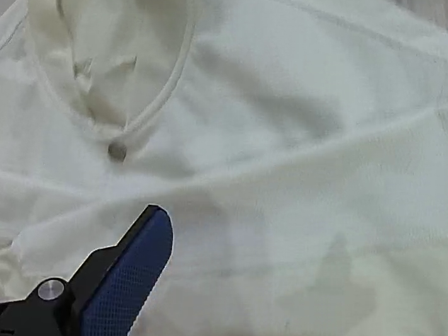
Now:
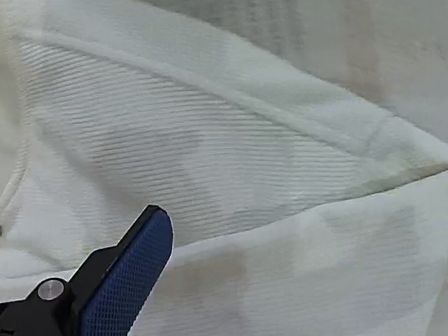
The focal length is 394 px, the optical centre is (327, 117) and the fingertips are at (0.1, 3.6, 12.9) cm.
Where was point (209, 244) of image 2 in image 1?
[341, 139]
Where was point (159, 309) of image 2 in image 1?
[287, 203]
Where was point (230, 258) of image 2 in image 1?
[356, 152]
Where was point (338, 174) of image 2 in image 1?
[441, 83]
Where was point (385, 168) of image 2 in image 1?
out of view
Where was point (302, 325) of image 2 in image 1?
[408, 214]
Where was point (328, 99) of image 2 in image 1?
[433, 32]
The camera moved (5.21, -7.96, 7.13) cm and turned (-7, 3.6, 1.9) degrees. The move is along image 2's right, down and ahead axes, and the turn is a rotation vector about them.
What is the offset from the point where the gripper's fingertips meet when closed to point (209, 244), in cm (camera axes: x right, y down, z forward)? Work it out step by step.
Same point in image 1: (341, 139)
Lens distortion: large, but it has little effect on this depth
With the camera's turn undone = (341, 139) rotated by (7, -3.6, -1.9) degrees = (316, 91)
Disparity in y = 91 - 244 = -153 px
Pixels from centre = 91 - 117 = -26 px
Depth = (focal length * move down - pixels from centre * move ahead) / disparity = (394 * (-7.96) - (-26) * 7.13) / (-153) = (-3136.24 - (-185.38)) / (-153) = -2950.86 / (-153) = 19.3 cm
Right of the camera ~ -6.2 cm
Down from the camera ~ 6.6 cm
From the fingertips = (right, down, depth) - fingertips = (-6.2, 6.6, 19.3) - (0.1, 3.6, 12.9) = (-6.3, 3.0, 6.4) cm
Between the fingers? no
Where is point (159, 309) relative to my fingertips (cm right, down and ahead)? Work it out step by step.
Same point in image 1: (287, 203)
Lens distortion: too large to triangulate
Depth by eye ~ 18.6 cm
Right of the camera ~ -9.3 cm
Down from the camera ~ 10.6 cm
From the fingertips = (right, down, depth) - fingertips = (-9.3, 10.6, 18.6) - (0.1, 3.6, 12.9) = (-9.4, 7.0, 5.7) cm
Between the fingers? no
